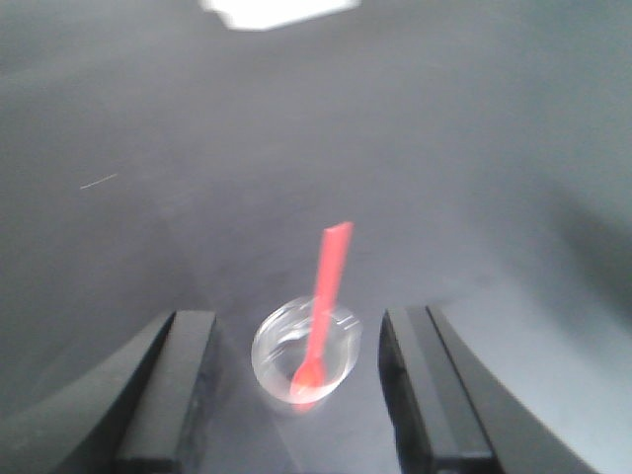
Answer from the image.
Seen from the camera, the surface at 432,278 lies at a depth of 39.0 centimetres.
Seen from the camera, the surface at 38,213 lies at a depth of 40.0 centimetres.
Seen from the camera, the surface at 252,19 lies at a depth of 53.4 centimetres.
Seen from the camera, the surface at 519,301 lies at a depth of 38.5 centimetres.
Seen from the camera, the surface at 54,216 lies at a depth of 39.9 centimetres.
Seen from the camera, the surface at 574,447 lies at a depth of 32.6 centimetres.
